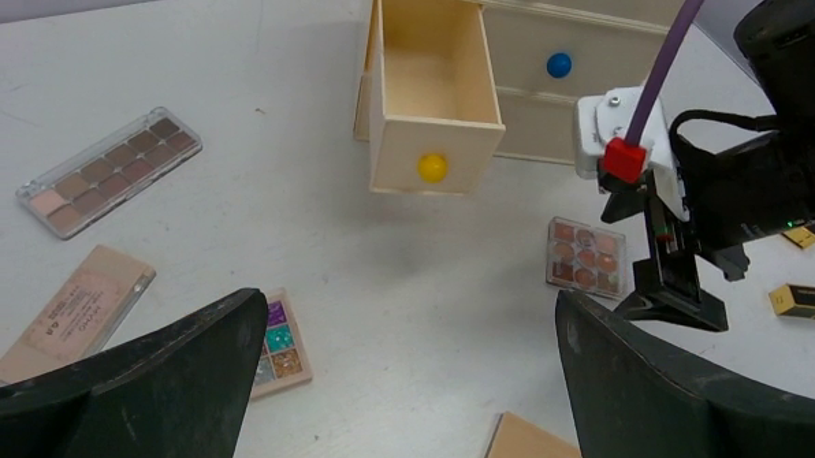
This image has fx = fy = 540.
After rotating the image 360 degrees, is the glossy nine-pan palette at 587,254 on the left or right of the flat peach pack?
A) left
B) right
B) right
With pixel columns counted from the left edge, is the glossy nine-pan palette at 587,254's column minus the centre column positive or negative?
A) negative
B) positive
B) positive
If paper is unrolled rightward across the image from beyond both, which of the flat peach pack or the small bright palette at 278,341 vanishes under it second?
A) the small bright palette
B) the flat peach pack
A) the small bright palette
